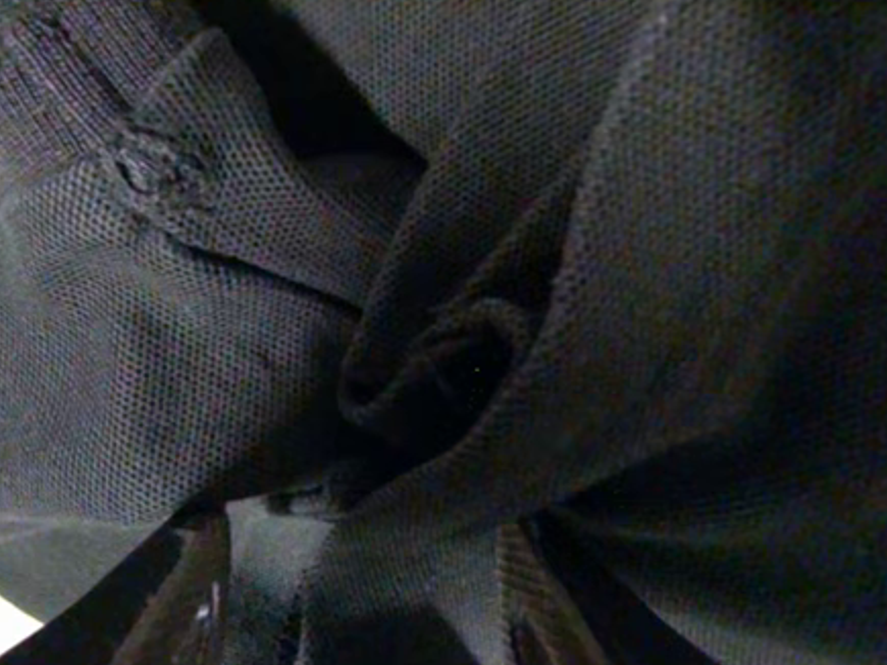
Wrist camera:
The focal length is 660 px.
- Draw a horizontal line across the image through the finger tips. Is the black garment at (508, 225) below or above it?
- above
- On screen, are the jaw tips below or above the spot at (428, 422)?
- below
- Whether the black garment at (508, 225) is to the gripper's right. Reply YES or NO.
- YES
